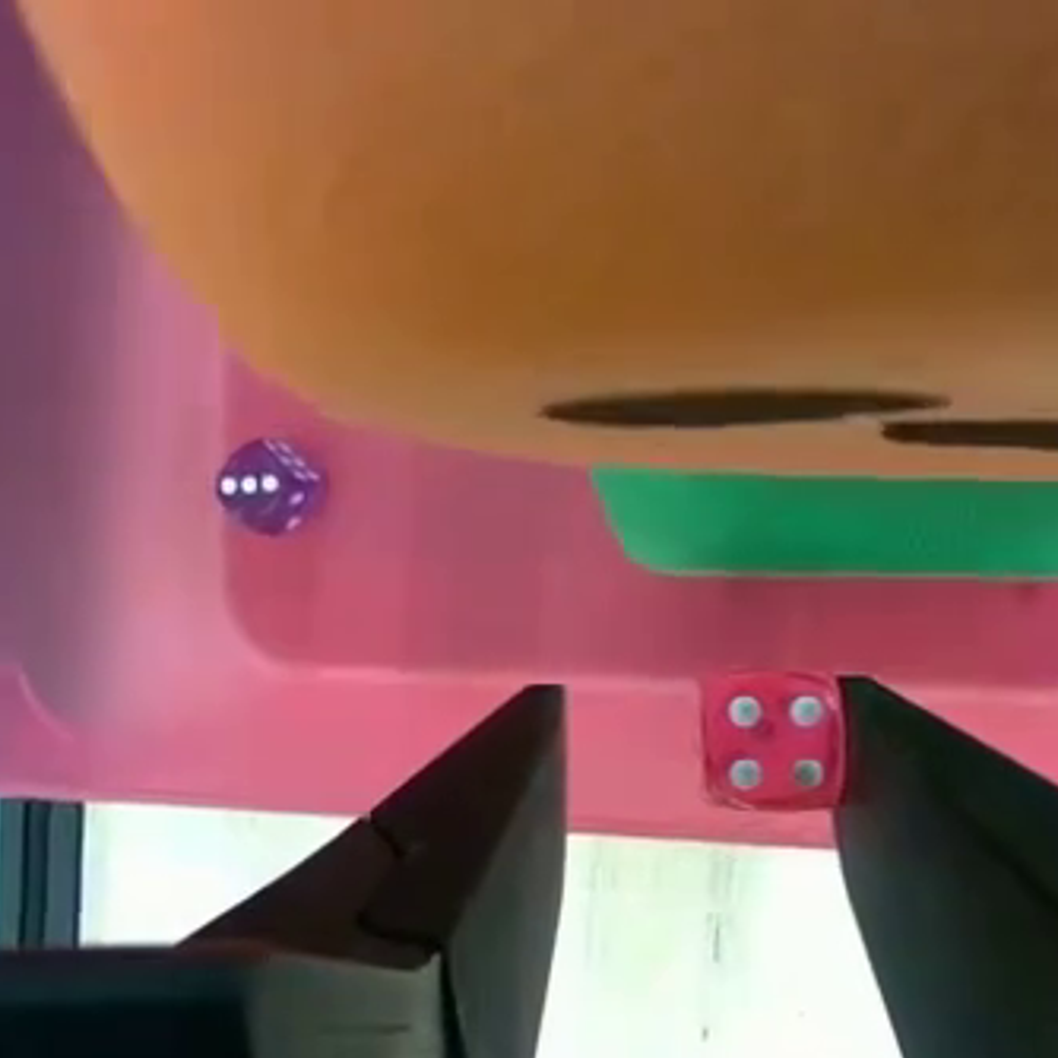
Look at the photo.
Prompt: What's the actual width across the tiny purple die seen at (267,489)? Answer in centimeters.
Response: 1.9 cm.

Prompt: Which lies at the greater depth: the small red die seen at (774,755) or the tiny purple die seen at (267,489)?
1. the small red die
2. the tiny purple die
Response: 2

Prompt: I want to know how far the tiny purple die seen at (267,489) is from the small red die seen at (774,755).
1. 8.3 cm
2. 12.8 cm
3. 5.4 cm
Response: 2

